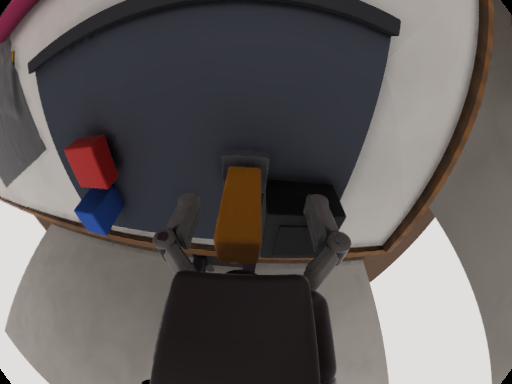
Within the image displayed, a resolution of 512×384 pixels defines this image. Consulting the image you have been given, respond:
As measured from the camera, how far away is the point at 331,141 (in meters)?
0.141

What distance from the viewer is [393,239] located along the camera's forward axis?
0.961ft

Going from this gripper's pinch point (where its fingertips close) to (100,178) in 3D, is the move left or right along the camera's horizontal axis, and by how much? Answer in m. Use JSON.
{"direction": "left", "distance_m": 0.136}

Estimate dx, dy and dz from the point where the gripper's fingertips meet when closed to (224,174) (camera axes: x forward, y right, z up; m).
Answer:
(0.002, -0.019, 0.019)

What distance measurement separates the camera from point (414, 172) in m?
0.205

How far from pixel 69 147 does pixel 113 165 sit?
0.167 feet

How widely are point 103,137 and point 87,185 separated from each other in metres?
0.054

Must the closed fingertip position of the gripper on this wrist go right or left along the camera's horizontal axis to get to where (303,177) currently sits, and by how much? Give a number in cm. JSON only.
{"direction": "right", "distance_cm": 4.5}

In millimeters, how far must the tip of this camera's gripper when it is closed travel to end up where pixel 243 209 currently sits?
34

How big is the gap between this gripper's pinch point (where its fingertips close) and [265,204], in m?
0.031

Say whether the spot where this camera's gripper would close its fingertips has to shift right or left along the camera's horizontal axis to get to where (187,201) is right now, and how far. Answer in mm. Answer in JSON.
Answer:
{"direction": "left", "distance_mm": 39}

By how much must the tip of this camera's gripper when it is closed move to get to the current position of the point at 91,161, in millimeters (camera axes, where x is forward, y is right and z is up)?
(-5, -138, 33)

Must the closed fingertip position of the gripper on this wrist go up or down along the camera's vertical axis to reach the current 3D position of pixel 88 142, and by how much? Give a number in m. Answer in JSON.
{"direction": "up", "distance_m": 0.050}

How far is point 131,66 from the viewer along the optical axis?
0.319ft

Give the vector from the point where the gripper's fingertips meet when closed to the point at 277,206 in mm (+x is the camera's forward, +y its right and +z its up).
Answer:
(22, 19, -4)

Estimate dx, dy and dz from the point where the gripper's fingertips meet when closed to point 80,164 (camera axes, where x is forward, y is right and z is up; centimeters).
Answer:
(-0.4, -15.7, 3.2)

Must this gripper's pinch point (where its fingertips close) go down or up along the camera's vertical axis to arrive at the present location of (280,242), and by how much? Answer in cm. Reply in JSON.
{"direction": "down", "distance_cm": 3.6}

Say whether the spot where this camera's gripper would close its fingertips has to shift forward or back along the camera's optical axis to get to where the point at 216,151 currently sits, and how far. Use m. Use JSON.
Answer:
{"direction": "forward", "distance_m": 0.030}

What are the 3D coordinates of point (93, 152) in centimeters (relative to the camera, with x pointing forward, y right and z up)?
(11.1, -13.3, 3.2)

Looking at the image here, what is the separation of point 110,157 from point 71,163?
4.5 centimetres
